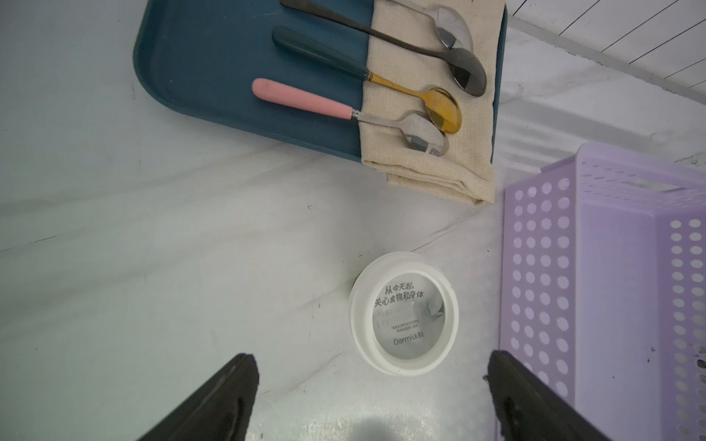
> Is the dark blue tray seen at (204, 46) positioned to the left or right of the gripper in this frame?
Pretty sure it's left.
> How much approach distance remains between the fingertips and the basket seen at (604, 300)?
Approximately 16 cm.
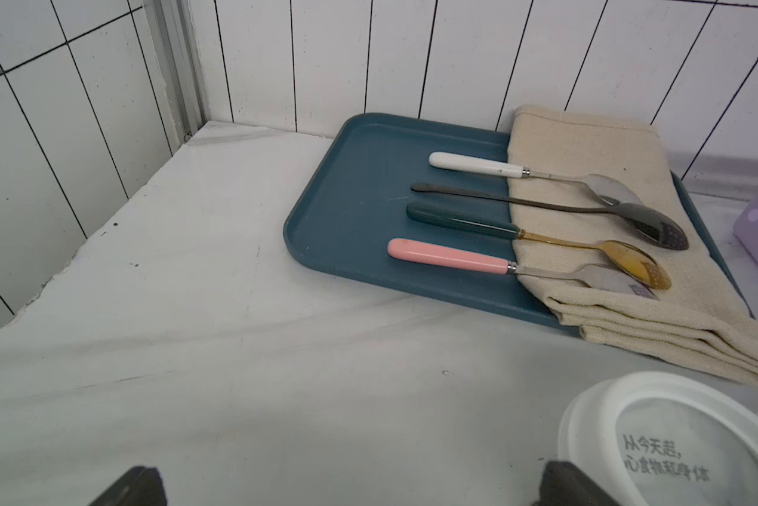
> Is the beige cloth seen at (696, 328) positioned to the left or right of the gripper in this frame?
Pretty sure it's right.
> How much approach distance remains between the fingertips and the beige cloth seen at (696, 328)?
Approximately 11 cm.
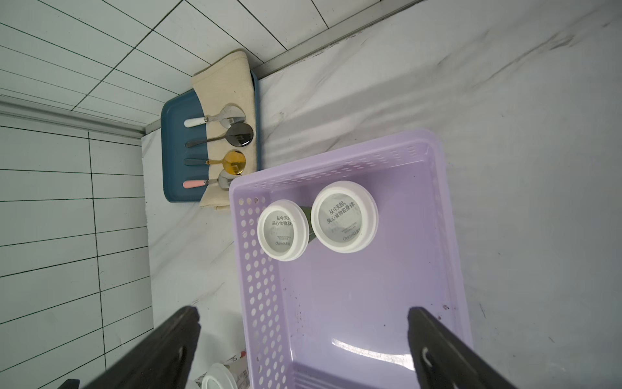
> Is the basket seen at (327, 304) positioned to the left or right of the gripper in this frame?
Pretty sure it's right.
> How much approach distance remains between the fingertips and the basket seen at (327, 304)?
Approximately 16 cm.
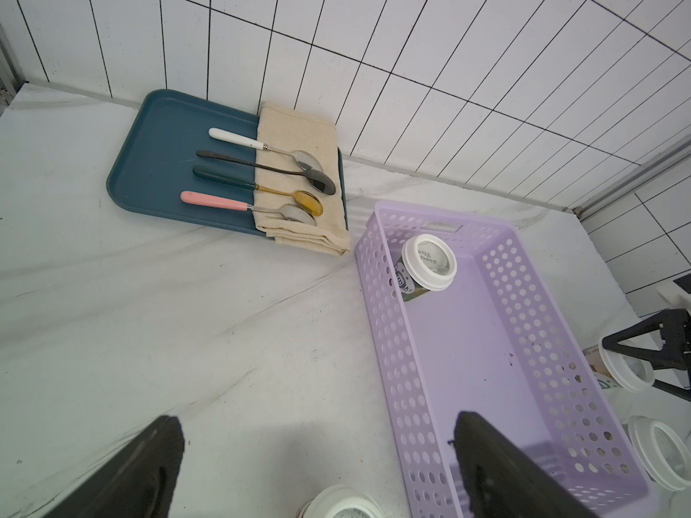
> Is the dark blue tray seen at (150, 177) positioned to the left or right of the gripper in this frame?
Pretty sure it's left.
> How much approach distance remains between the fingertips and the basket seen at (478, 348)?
Approximately 26 cm.
